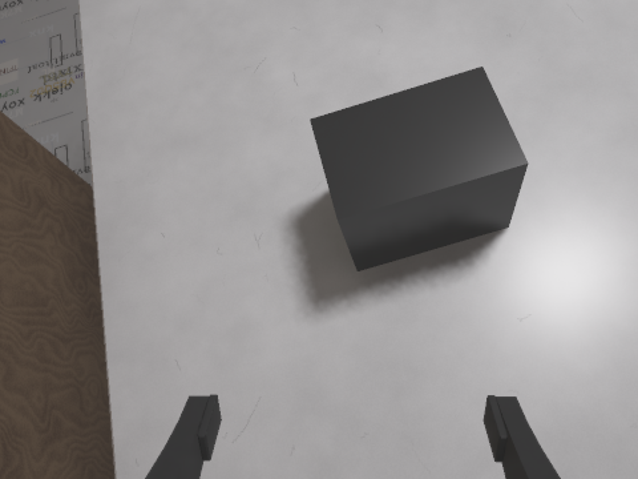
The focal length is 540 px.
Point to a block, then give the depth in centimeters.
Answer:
[420,168], 23.8 centimeters

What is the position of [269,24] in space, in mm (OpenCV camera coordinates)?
(-35, -152, 382)

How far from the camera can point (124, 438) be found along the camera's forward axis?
0.29m

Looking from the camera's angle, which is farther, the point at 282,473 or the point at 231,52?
the point at 231,52

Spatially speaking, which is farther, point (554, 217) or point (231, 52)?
point (231, 52)

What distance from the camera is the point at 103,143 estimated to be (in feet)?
1.21

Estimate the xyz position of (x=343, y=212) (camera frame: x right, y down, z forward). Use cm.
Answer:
(1.1, -1.2, 23.7)

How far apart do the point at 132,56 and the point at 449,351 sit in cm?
30.4

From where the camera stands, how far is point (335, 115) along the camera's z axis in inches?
10.16

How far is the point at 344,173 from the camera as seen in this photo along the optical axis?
24.4 centimetres

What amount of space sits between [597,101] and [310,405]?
23.7 centimetres

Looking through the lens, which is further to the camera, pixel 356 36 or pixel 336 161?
pixel 356 36

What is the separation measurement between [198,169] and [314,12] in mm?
141

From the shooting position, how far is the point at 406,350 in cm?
27.4

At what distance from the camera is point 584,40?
0.33 m

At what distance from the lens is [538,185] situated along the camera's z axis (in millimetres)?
295

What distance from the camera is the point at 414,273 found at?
0.950 ft

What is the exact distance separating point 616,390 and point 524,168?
0.12 m
